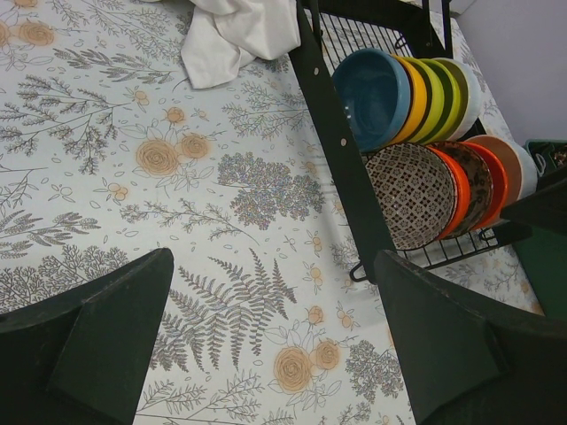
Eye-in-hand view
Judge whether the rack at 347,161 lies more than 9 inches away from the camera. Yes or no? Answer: yes
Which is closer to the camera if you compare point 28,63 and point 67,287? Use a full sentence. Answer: Measured from the camera, the closer of point 28,63 and point 67,287 is point 67,287.
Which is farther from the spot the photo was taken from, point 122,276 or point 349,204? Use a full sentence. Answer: Of point 122,276 and point 349,204, the more remote from the camera is point 349,204.
